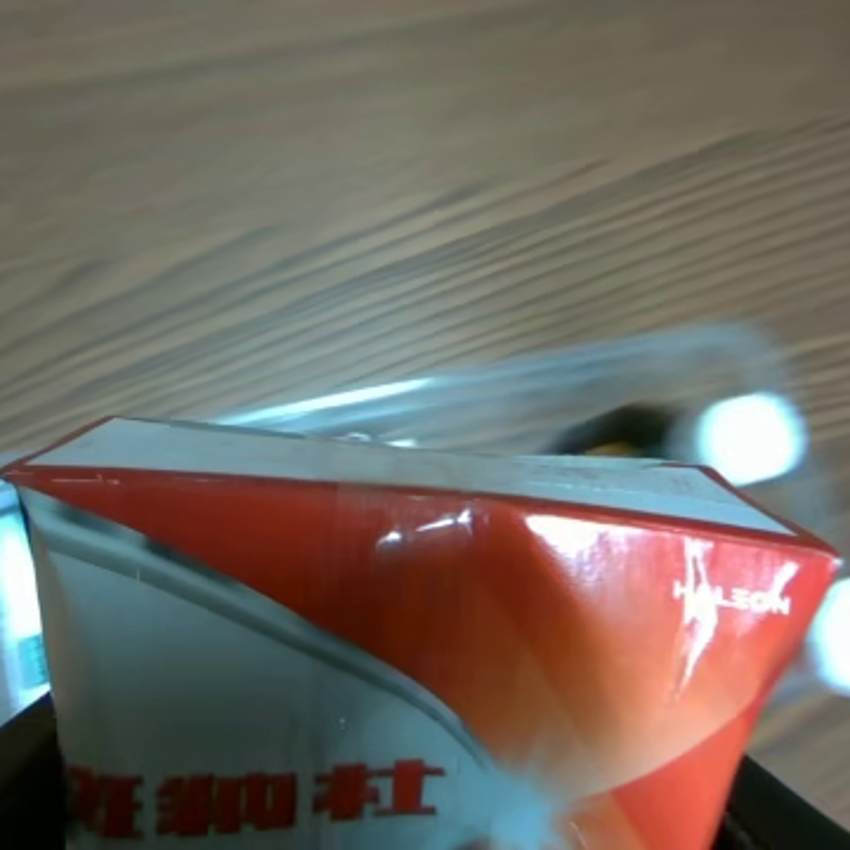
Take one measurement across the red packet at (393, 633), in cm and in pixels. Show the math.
Physical size ≈ 6.1 cm
Endpoints: (45, 632), (800, 635)
Size in the image = √((800 - 45)² + (635 - 632)²) = 755 px
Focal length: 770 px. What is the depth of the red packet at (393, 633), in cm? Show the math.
Distance from the camera = focal length · physical size / size in the image = 770 · 6.1 / 755 = 6.2 cm
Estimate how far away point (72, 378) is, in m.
0.34
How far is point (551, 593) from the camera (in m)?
0.06
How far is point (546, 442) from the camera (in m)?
0.37
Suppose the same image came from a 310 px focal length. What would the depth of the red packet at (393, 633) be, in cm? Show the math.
Distance from the camera = focal length · physical size / size in the image = 310 · 6.1 / 755 = 2.5 cm
